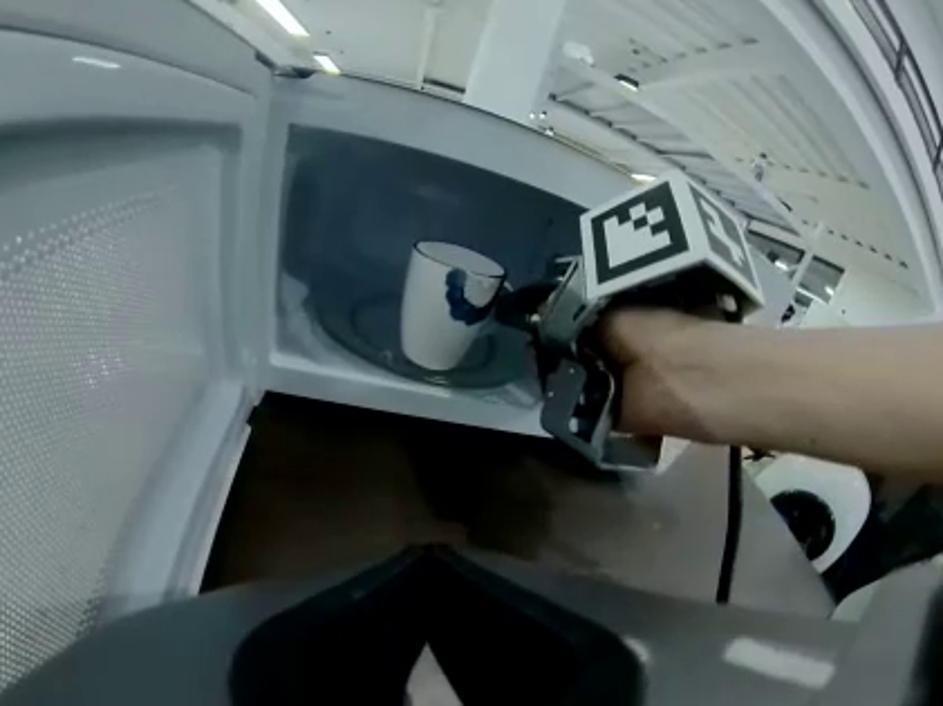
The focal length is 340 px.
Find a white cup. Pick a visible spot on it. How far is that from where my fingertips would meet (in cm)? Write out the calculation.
Where the fingertips would meet: at (448, 543), depth ≈ 11.0 cm
White cup: at (453, 285), depth ≈ 24.8 cm
Ahead = object depth − fingertip depth = 24.8 − 11.0 = 13.8 cm
Right of the fingertips ≈ 1.4 cm
Down from the fingertips ≈ -13.0 cm
Total distance = √(ahead² + right² + down²) = √(13.8² + 1.4² + (-13.0)²) = 19.0 cm
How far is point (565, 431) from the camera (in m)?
0.196
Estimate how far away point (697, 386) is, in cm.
13.5
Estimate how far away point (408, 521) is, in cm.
22.3
